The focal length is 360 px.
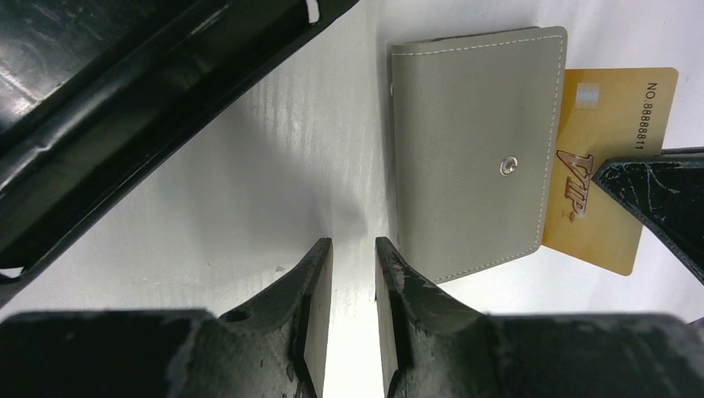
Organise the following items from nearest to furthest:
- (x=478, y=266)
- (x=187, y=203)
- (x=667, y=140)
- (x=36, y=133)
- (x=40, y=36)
(x=36, y=133)
(x=40, y=36)
(x=187, y=203)
(x=478, y=266)
(x=667, y=140)

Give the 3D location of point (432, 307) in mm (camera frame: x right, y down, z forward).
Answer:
(16, 23, 78)

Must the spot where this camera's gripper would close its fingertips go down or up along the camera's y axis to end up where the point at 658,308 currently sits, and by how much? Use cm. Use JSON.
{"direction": "down", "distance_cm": 9.0}

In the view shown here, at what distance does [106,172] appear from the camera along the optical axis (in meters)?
0.077

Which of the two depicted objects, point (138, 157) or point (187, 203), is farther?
point (187, 203)

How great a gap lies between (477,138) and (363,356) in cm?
12.3

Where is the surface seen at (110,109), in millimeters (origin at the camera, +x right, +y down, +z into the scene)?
(-47, -17, 67)

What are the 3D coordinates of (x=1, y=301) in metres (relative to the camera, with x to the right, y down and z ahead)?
(-0.077, 0.022, 0.077)

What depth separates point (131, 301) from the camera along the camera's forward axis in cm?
12.3

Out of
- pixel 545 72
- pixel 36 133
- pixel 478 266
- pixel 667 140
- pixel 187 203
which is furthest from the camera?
pixel 667 140

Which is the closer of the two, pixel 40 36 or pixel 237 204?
pixel 40 36

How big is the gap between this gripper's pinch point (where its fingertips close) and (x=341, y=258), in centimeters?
1.2

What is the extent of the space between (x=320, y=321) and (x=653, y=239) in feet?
1.046

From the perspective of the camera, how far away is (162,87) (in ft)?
0.235

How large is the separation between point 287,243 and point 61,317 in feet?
0.354

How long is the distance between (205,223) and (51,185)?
0.189ft

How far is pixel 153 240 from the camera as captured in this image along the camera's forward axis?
0.119 m

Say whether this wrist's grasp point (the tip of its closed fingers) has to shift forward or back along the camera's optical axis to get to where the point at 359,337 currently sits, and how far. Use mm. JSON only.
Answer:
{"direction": "forward", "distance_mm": 31}

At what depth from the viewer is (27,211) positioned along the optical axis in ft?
0.228

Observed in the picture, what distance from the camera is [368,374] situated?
0.194m

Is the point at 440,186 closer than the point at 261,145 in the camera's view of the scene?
No

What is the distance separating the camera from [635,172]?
132 millimetres

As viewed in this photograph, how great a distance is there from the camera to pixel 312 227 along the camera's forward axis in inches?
5.72

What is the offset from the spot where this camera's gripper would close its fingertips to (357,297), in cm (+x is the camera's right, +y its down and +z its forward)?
(0.2, 2.7, 2.0)

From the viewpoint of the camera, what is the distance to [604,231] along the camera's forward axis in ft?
0.500

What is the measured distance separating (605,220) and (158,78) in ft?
0.553
